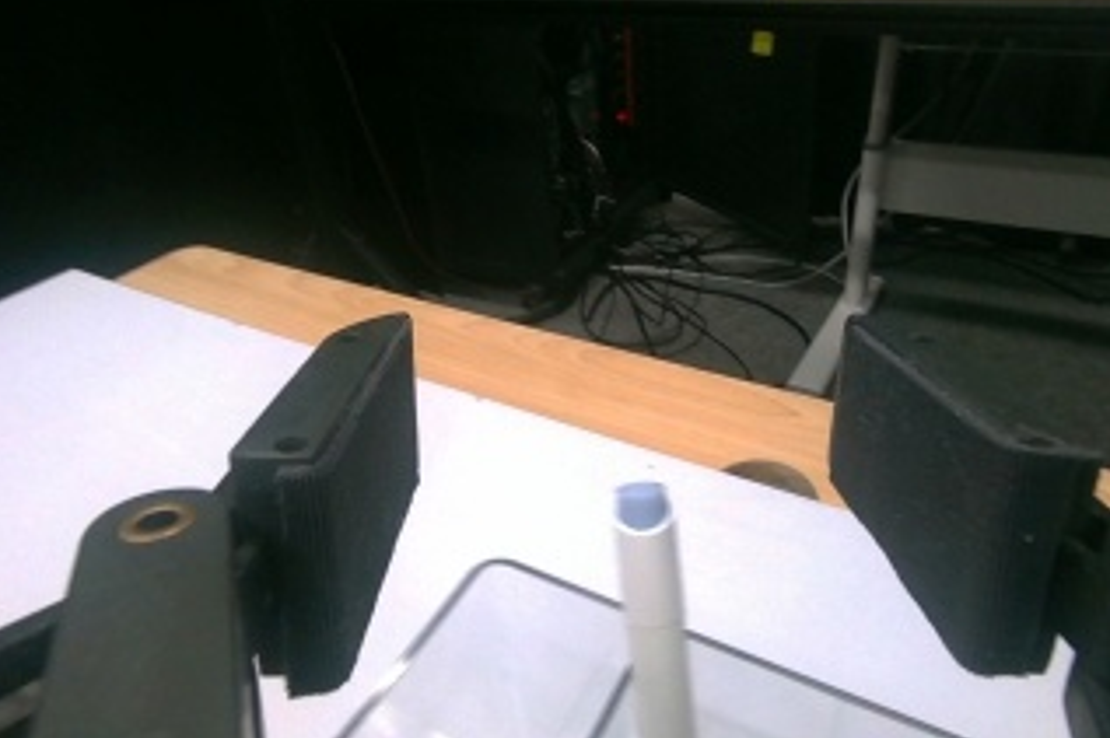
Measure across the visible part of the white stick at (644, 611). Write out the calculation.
Real span ≈ 1.2 cm
Edge pixels: (623, 614), (682, 608)
Apparent span = sqrt((682 - 623)^2 + (614 - 608)^2) = 59 px
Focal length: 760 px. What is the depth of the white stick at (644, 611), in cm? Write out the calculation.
Distance from the camera = focal length * real span / apparent span = 760 * 1.2 / 59 = 15.5 cm
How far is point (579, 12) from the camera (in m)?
1.13
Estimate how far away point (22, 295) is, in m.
0.57
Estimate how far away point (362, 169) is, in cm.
149.2
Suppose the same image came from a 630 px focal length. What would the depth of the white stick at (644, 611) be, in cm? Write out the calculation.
Distance from the camera = focal length * real span / apparent span = 630 * 1.2 / 59 = 12.8 cm
